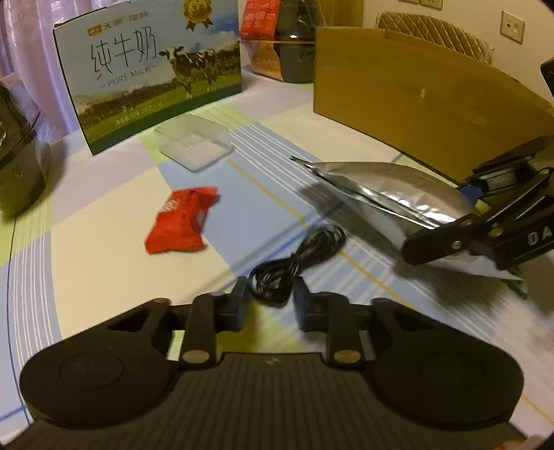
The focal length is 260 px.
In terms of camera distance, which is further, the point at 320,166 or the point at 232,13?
the point at 232,13

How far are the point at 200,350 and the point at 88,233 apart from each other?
0.206 meters

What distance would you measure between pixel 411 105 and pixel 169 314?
0.944ft

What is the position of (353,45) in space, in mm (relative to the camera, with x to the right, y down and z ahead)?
(92, -201, 237)

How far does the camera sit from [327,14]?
0.608 metres

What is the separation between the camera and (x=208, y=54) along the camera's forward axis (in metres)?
0.323

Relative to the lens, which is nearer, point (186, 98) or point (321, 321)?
point (321, 321)

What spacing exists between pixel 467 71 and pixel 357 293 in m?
0.226

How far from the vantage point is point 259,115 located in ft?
1.122

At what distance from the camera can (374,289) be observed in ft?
0.535

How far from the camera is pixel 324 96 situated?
316 millimetres

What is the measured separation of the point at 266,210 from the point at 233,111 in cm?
21.2

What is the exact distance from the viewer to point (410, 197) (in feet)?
0.472

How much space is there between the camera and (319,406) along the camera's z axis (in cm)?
4.4

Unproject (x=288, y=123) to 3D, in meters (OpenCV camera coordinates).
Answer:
(0.021, -0.127, 0.323)

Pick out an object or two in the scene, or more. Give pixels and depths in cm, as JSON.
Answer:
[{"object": "tablecloth", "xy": [104, 249], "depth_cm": 18.7}, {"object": "milk carton", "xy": [149, 76], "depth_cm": 28.6}]

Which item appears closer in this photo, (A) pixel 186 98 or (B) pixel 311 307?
(B) pixel 311 307

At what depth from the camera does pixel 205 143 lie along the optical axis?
0.285 metres
